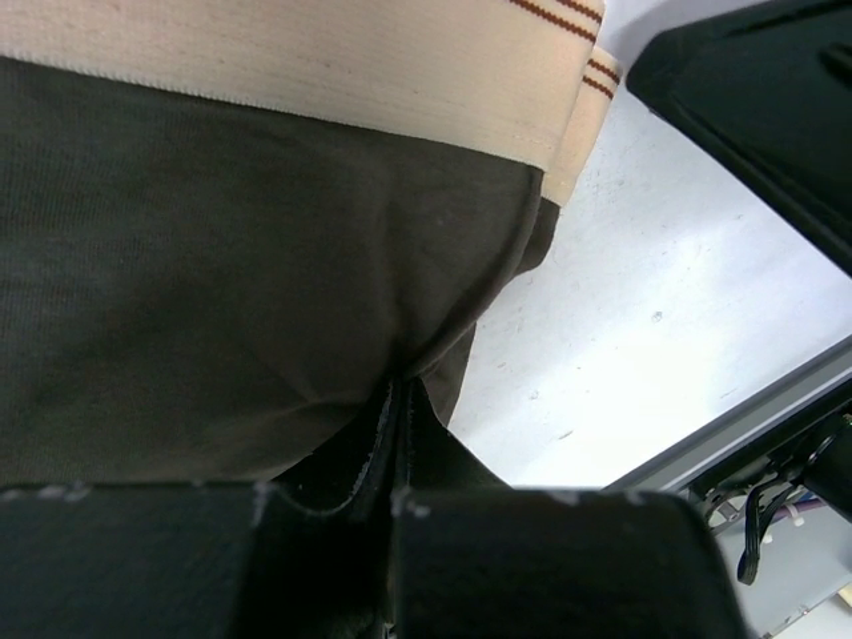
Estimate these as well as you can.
Can you confirm the dark cloth seen at (220, 269) lies to the right of the end effector?
No.
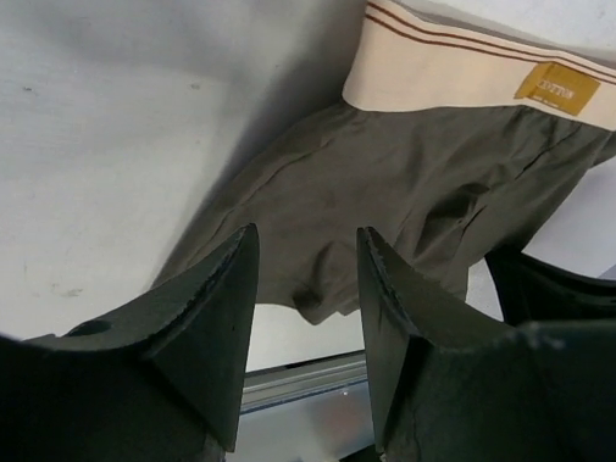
Can you confirm the waistband lies to the right of the end effector?
Yes.
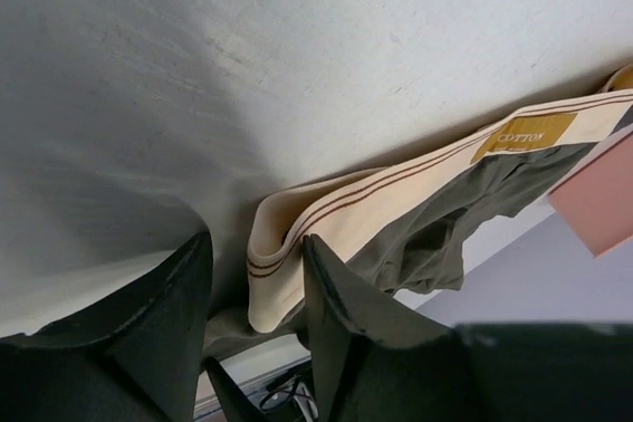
Can you confirm the small brown tag seen at (527, 134) lies to the right of the end effector?
Yes.
